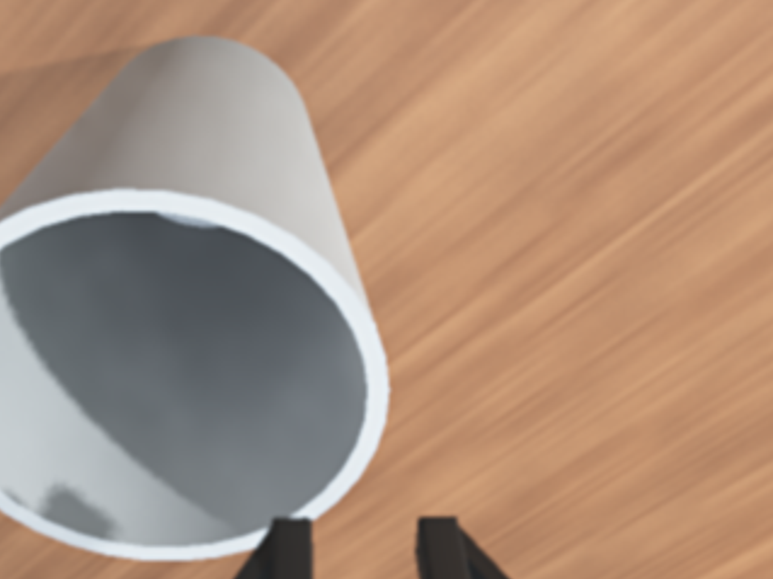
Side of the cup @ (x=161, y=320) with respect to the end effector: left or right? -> That's left.
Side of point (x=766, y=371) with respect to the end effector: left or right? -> That's right.
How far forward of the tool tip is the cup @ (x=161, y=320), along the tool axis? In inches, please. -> Something like 3 inches.
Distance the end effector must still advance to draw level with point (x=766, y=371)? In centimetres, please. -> 12 centimetres.
